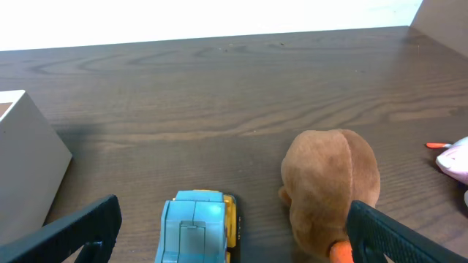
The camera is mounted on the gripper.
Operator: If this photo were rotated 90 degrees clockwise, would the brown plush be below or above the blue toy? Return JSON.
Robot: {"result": "below"}
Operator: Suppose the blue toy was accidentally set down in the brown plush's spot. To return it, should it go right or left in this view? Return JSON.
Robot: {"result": "left"}
